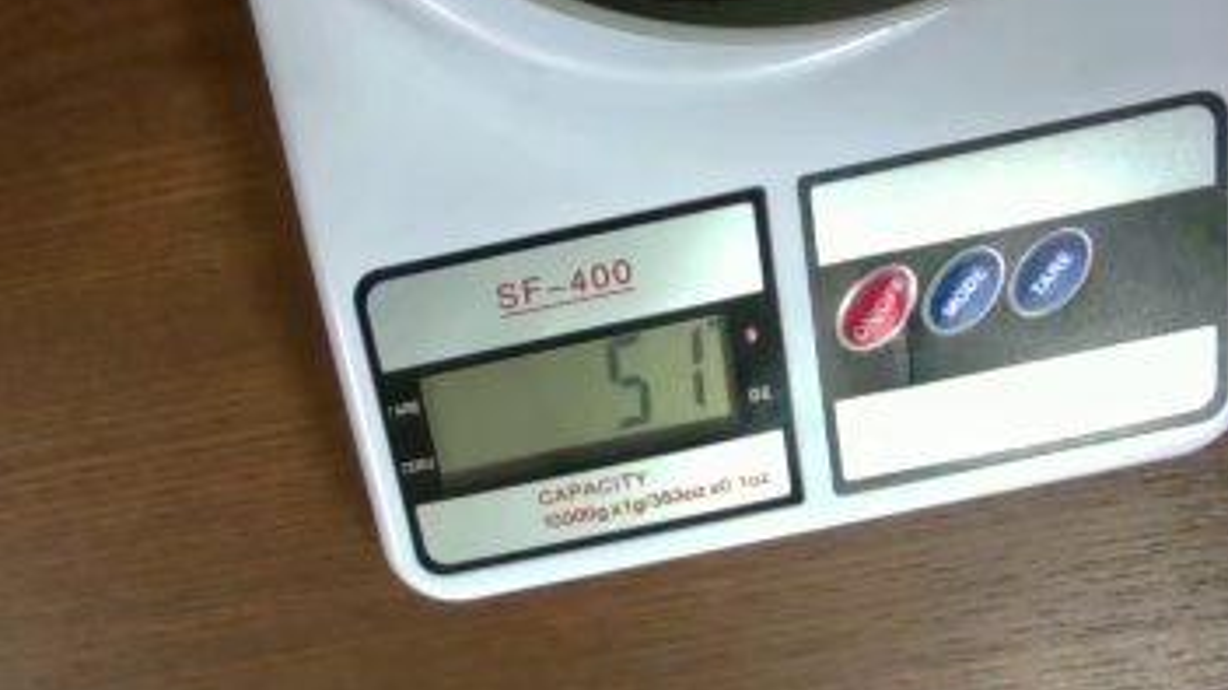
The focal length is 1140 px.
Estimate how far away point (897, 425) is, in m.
0.20
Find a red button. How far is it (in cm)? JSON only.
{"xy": [883, 299], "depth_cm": 18.8}
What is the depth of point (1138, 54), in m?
0.18
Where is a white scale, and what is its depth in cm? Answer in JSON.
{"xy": [774, 281], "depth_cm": 18.8}
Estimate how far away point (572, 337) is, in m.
0.19
